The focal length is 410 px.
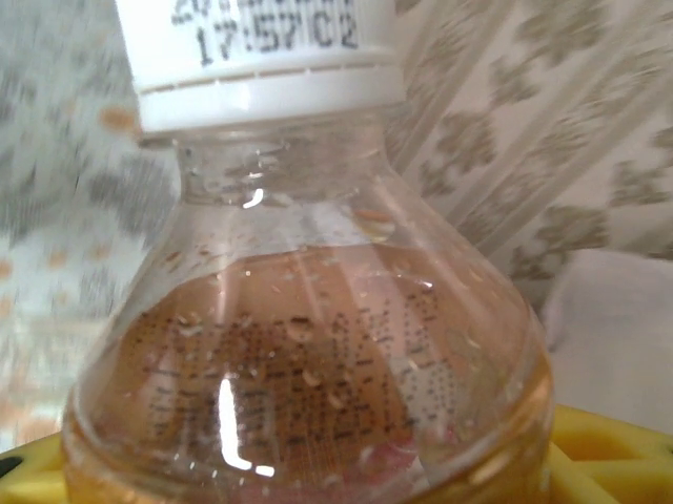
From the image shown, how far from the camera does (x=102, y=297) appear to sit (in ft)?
1.232

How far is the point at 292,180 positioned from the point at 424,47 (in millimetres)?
393

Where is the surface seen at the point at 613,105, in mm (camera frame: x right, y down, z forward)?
(223, -119, 331)

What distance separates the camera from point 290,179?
0.077m

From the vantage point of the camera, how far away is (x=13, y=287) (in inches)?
13.95

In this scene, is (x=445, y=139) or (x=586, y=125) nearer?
(x=586, y=125)

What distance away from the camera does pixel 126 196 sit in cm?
43.9

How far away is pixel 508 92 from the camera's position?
0.379 metres

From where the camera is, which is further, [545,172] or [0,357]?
[545,172]

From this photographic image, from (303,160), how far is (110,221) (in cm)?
41.1

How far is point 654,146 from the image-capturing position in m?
0.327

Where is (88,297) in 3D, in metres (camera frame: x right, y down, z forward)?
(-0.229, 0.042, 0.371)

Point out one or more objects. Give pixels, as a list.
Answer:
- white-capped bottle (305,347)

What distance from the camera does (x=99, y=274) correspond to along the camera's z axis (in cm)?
38.5

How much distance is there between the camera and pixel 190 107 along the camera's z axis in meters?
0.073

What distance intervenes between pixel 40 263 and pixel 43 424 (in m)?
0.145
